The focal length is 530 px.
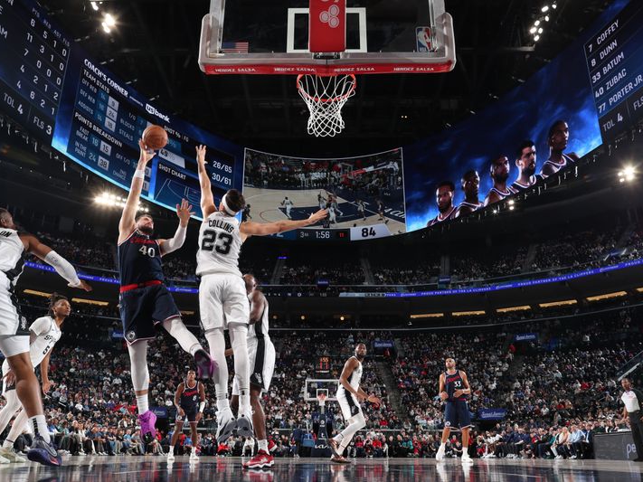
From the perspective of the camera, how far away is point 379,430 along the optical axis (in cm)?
2105

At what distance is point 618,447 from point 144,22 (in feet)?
73.0

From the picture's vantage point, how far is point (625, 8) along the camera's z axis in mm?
17997

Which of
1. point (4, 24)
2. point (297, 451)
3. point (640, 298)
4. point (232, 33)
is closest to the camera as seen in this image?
point (232, 33)

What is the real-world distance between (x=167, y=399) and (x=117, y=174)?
32.1 ft

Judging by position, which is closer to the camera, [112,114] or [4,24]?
[4,24]

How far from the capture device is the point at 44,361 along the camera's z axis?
794 centimetres

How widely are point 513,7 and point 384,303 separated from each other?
18210 mm

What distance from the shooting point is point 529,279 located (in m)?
28.5

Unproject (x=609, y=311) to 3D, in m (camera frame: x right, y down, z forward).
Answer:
(14.92, 3.66, 27.21)

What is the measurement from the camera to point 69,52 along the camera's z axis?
62.5ft

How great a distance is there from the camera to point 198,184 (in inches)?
989

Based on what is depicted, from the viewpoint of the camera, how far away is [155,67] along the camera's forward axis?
2599 centimetres

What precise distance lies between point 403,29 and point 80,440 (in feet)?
46.9

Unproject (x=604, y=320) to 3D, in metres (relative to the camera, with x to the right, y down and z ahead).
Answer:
(14.60, 4.10, 27.06)

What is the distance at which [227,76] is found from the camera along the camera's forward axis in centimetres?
2651

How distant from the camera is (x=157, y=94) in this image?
27709 millimetres

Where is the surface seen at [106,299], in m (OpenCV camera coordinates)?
(-12.10, 3.31, 29.74)

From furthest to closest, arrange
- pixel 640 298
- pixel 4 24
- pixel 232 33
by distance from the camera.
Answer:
pixel 640 298 → pixel 4 24 → pixel 232 33

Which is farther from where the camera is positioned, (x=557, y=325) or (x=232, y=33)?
(x=557, y=325)

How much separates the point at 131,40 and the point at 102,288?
520 inches

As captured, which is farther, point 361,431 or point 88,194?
point 88,194

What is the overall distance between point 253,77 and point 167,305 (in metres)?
23.2
